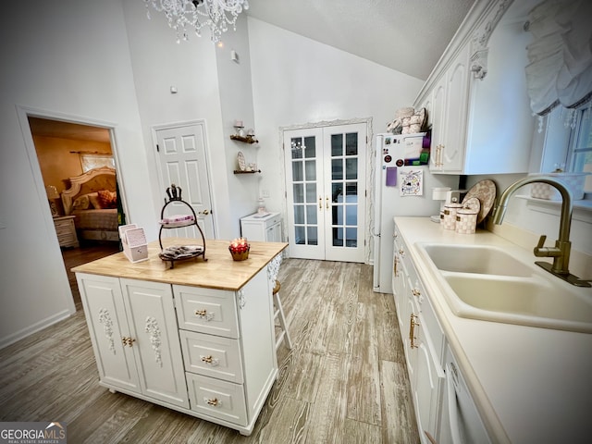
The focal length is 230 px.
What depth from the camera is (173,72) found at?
2957mm

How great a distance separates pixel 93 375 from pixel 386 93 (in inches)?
165

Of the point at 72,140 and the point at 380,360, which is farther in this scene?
the point at 72,140

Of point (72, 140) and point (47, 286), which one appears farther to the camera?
point (72, 140)

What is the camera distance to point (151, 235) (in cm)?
333

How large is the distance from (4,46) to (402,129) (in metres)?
3.75

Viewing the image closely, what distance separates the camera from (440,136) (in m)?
1.82

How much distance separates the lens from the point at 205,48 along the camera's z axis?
9.05 feet

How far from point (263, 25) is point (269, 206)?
2691 millimetres

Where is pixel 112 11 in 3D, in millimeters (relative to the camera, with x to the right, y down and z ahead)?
(-2293, -2627, 2830)

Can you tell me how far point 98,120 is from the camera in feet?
8.89

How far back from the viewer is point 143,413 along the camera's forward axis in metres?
1.38

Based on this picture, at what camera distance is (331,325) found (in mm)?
2119

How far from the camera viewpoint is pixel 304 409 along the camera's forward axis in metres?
1.37

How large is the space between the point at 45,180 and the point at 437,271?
7.32 m

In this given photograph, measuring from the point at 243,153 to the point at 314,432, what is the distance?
3208 mm

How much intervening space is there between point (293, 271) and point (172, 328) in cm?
224

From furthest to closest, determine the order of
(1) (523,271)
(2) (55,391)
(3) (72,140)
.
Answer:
1. (3) (72,140)
2. (2) (55,391)
3. (1) (523,271)

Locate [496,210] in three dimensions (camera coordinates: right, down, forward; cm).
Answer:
(76, -4, 86)

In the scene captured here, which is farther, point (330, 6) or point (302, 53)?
point (302, 53)

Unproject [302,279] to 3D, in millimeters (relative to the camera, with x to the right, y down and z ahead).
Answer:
(81, 782, 3066)

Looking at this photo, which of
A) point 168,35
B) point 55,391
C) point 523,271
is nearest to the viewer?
point 523,271

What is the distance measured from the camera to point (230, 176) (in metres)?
3.10
